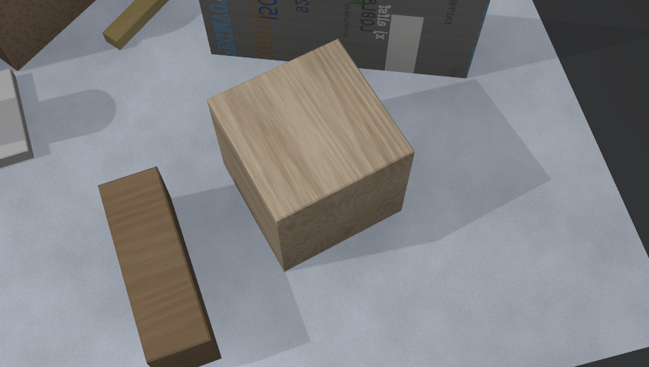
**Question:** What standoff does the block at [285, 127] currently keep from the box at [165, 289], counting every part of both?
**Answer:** 1 inch.

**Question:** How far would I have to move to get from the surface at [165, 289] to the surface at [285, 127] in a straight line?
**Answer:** 3 inches.

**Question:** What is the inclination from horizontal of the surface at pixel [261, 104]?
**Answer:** 0 deg.

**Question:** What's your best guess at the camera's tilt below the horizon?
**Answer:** 65 deg.

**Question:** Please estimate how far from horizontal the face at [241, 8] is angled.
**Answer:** 90 deg.

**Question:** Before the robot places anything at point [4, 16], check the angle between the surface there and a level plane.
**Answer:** 90 deg.

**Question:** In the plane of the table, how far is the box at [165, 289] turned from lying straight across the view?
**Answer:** 70 deg.

